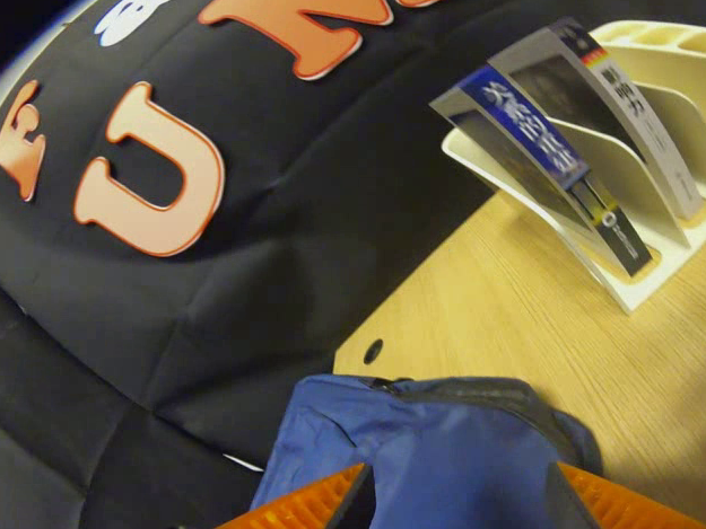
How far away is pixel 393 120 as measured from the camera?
570 mm

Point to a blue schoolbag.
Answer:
(432, 521)

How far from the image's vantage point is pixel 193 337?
2.400ft

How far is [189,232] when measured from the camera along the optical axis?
654 millimetres

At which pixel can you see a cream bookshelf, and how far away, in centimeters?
(697,132), 18.9 centimeters

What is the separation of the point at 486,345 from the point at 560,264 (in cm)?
14.7

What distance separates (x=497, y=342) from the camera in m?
0.38

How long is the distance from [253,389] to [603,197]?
812 mm

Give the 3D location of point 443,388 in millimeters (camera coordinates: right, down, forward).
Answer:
(79, 127, 300)

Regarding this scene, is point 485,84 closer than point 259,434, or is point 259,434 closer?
point 485,84

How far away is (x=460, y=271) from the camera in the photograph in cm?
57.9

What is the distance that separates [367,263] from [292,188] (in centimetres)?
22.8

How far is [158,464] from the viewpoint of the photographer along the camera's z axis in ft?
2.00

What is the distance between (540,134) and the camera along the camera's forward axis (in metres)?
0.23

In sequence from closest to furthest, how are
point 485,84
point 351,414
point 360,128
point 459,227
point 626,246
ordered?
point 485,84, point 626,246, point 351,414, point 360,128, point 459,227

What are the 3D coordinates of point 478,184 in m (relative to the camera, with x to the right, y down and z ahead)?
(0.228, -0.180, 0.645)

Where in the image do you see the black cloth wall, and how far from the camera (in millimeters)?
(177, 301), 708 millimeters

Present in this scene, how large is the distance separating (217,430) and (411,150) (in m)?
0.82

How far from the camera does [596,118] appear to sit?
259 mm

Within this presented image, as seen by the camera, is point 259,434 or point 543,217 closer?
point 543,217
